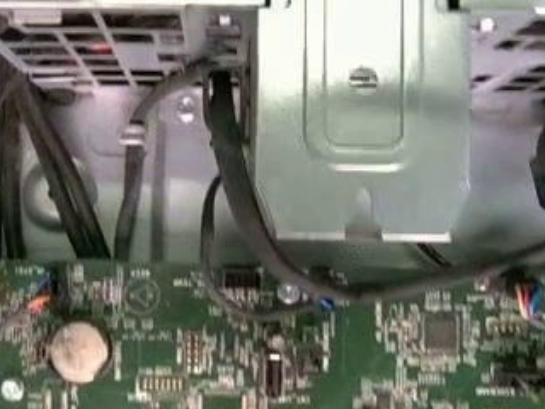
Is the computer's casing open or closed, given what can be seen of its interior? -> The casing is open, leaving the internal components exposed.
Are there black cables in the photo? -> Yes, several black cables are visible.
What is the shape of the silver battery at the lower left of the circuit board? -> The battery is round, like a coin.
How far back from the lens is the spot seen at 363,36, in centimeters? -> 15.5
